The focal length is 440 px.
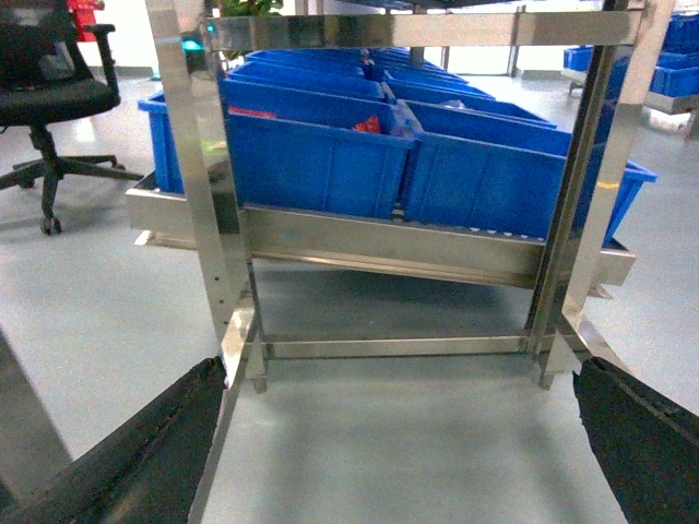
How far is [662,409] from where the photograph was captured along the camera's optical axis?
0.078 m

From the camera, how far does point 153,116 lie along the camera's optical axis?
0.760m

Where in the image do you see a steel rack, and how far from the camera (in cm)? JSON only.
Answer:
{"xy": [383, 239], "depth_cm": 83.2}

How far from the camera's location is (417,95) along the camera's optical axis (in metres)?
1.440

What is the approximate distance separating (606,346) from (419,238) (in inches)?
14.24

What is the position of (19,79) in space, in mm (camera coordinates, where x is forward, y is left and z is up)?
(1636, 1265, 725)

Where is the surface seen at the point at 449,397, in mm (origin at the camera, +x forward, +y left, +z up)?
(863, -184, -251)

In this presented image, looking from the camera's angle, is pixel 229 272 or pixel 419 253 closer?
pixel 229 272

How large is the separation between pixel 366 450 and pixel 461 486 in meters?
0.166

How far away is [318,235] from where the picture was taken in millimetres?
822

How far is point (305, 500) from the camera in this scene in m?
0.676

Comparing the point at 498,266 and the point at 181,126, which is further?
the point at 498,266

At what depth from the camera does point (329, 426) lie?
0.799 m

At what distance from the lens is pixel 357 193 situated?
830 mm

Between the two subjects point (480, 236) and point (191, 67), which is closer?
point (191, 67)

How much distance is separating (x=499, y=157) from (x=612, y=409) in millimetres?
786

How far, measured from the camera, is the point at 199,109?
0.584 m

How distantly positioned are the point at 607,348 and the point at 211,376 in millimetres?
744
